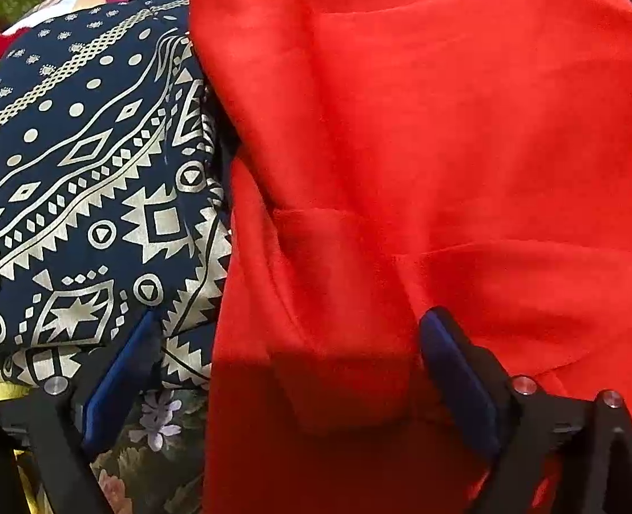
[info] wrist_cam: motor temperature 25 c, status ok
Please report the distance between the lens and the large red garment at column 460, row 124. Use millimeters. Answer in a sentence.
The distance between the camera and the large red garment at column 460, row 124 comes out to 119 millimeters.
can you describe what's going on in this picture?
a gripper with dark jaws and blue pads is reaching over some fabric. a big plain red cloth fills most of the view, next to a navy one with a pale geometric pattern. a bit of floral fabric shows underneath at the bottom.
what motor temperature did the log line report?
the log reported a motor temperature of 25 c.
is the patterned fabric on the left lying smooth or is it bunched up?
bunched up and creased
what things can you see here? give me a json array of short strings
["red cloth", "navy cloth with white pattern", "floral fabric", "black gripper fingers with blue pads"]
